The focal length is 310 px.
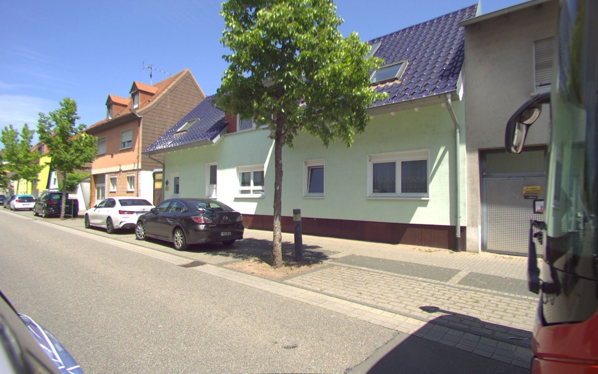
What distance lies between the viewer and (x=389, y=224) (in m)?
9.77

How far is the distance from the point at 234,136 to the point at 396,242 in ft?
29.4

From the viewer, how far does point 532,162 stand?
787cm

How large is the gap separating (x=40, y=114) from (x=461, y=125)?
21.8 meters

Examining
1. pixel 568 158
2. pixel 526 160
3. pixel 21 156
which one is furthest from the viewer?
pixel 21 156

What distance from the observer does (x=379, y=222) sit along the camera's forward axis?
997 centimetres

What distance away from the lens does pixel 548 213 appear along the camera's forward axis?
7.65m

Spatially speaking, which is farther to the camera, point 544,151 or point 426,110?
point 426,110

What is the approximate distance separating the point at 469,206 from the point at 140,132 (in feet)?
67.6

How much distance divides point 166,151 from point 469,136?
14.8 metres

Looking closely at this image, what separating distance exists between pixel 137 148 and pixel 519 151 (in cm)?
2155

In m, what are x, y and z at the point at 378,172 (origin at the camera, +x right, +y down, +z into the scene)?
(2.83, -0.45, 10.44)

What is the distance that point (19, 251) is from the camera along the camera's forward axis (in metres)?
8.23

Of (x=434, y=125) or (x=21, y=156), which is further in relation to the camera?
(x=21, y=156)

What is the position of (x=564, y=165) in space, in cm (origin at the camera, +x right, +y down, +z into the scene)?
(649, -48, 747)

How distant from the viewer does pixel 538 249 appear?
7.71 metres

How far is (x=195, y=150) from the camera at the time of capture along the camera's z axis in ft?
55.7

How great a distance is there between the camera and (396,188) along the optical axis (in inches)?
391

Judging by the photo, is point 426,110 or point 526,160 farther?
point 426,110

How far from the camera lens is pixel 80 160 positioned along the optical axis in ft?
61.3

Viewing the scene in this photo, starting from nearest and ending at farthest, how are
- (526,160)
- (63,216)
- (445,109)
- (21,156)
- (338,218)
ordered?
(526,160) < (445,109) < (338,218) < (63,216) < (21,156)

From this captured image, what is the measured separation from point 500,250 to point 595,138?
324cm

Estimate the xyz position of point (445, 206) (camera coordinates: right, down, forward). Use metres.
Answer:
(4.25, 0.57, 8.72)
